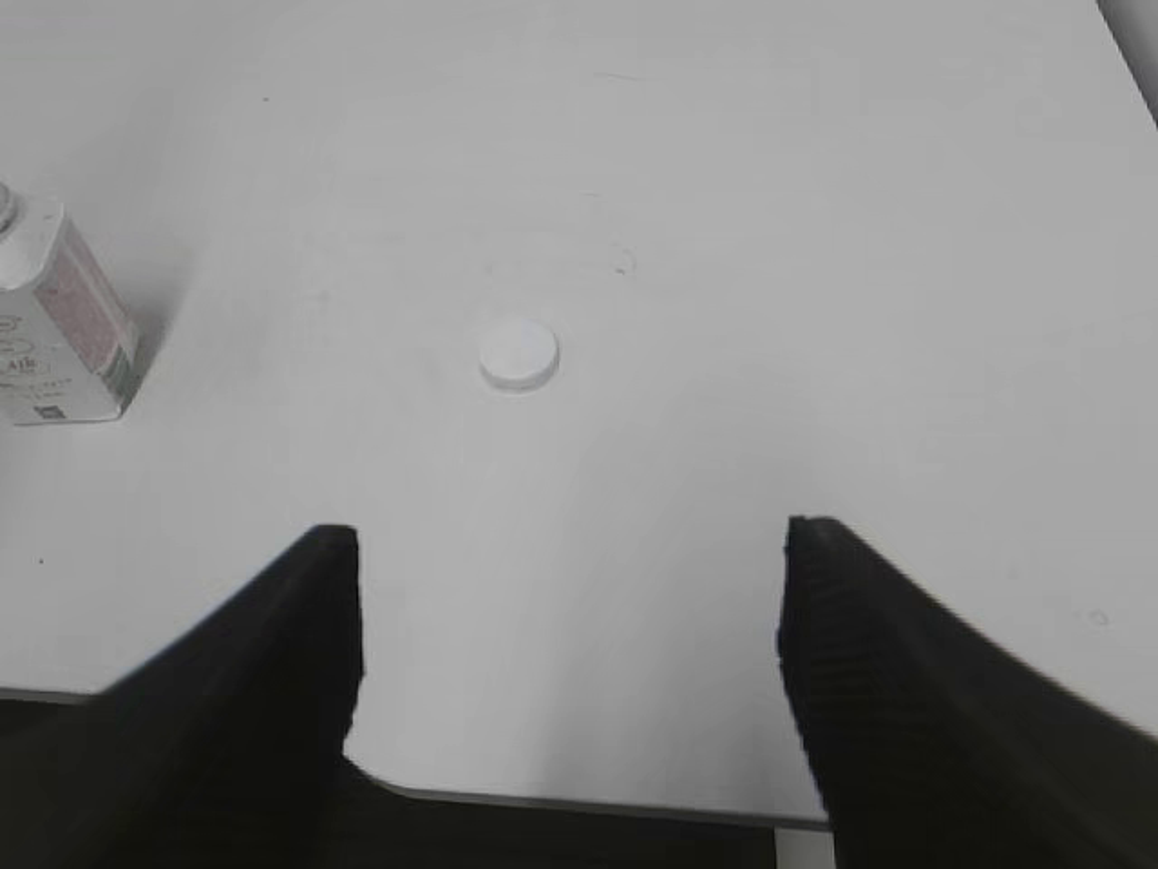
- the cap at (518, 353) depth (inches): 17
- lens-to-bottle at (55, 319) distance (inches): 14
